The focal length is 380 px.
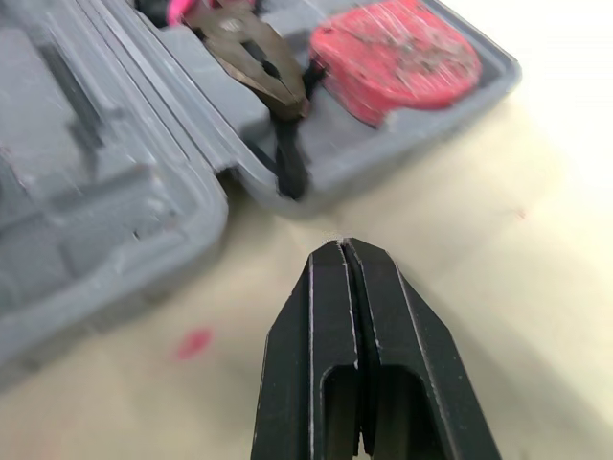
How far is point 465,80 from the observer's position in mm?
131

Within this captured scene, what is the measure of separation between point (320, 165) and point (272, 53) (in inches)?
2.01

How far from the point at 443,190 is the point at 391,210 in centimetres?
2.5

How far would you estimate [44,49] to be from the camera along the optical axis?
0.396 feet

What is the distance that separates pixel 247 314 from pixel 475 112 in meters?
0.106

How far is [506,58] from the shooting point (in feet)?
0.465

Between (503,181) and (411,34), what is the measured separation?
0.066 metres

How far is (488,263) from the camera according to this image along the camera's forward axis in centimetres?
12.4

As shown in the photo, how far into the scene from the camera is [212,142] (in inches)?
4.06

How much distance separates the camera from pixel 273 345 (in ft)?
0.205

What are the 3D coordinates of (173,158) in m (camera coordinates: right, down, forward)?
(-0.035, -0.019, 0.099)

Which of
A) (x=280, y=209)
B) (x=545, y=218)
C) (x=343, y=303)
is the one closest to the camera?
(x=343, y=303)

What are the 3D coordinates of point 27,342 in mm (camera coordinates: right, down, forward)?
(-55, 22, 73)

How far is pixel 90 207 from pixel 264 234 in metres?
0.049

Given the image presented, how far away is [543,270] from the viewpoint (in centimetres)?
12.6

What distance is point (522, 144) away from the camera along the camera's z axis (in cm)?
15.9

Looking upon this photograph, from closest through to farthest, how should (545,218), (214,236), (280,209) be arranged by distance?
(214,236)
(280,209)
(545,218)

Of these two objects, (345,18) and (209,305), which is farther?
(345,18)

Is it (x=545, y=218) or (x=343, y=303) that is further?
(x=545, y=218)

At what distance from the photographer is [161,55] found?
0.120 meters

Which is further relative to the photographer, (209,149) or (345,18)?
(345,18)

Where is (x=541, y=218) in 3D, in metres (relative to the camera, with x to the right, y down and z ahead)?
(0.088, -0.005, 0.138)

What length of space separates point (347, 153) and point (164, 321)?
6.9 cm
